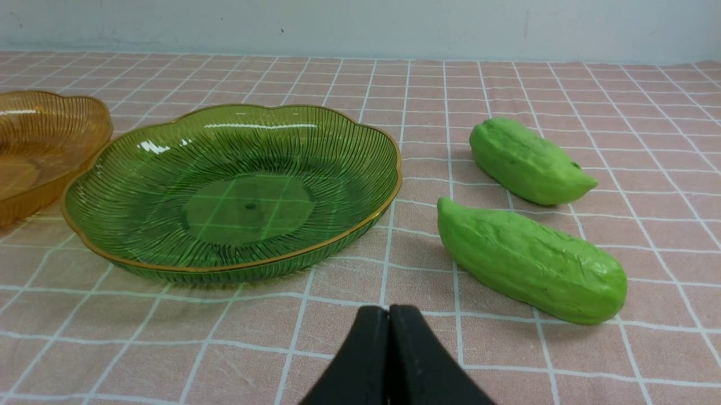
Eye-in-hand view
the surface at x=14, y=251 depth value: 37.2 centimeters
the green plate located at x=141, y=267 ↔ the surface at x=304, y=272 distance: 10.2 centimeters
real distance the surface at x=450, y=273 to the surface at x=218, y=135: 26.0 centimeters
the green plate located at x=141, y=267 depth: 31.0 centimeters
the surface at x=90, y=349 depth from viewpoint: 29.9 centimeters
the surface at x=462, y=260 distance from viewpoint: 34.4 centimeters
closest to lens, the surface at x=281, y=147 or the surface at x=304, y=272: the surface at x=304, y=272
